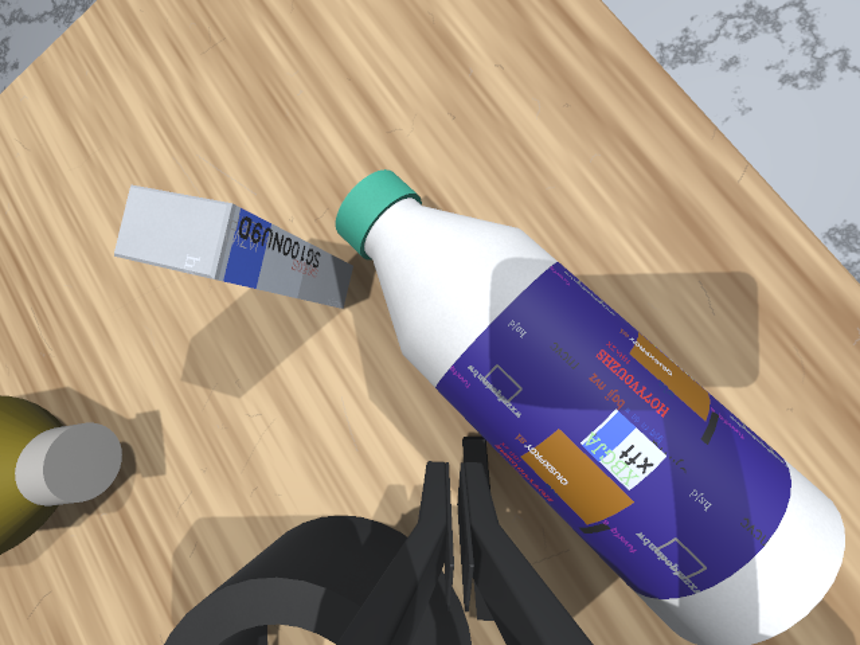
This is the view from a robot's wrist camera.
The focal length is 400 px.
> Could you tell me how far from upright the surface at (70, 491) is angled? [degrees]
0
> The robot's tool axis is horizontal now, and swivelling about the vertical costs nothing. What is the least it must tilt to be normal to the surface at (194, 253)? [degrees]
90
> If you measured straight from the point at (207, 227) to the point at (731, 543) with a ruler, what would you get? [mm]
146
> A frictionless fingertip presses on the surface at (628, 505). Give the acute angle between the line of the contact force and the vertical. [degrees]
21
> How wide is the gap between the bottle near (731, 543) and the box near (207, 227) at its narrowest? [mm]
8
